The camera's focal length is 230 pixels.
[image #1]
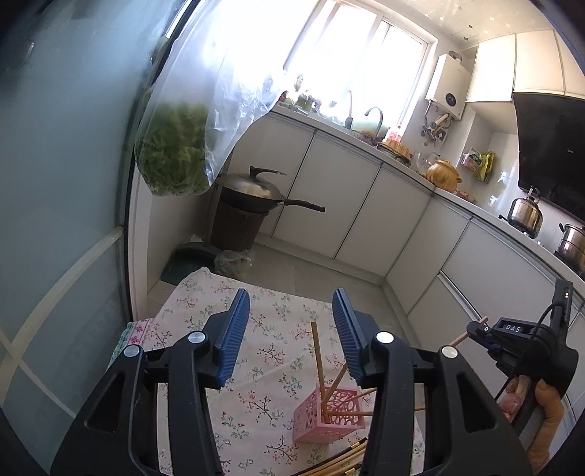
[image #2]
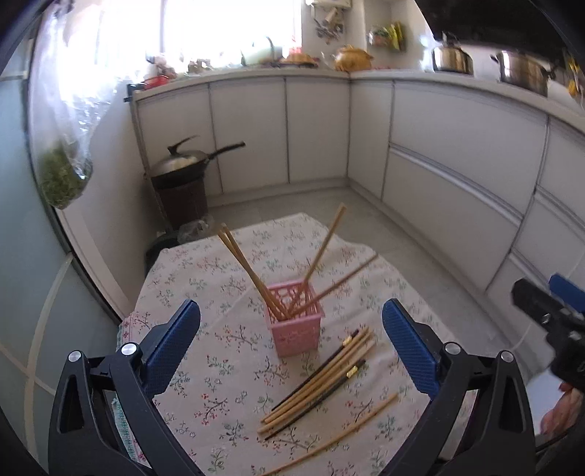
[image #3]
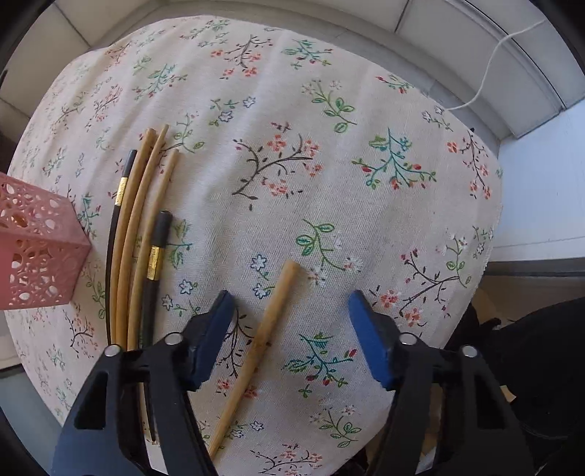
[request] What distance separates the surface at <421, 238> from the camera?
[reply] It's roughly 0.121 m from the lens.
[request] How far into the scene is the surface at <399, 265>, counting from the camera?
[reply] Roughly 0.120 m.
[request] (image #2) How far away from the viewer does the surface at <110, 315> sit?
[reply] It's roughly 0.365 m from the lens.
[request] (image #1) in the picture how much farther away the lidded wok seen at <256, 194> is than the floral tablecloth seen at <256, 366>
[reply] Just about 0.513 m.
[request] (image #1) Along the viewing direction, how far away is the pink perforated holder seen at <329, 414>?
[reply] Around 0.268 m.
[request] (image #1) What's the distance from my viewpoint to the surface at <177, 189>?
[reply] The camera is 0.192 m from the surface at <177, 189>.
